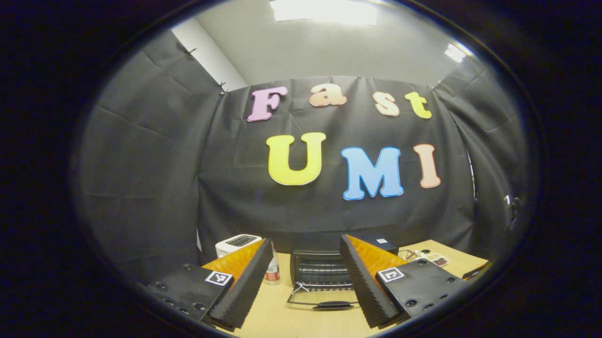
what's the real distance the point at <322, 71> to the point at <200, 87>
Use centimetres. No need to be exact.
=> 211
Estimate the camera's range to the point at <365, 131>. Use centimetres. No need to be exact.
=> 87
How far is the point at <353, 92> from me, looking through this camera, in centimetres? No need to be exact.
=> 100
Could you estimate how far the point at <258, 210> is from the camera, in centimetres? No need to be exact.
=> 82
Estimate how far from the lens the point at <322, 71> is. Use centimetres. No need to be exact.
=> 211
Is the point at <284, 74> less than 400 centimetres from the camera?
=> Yes
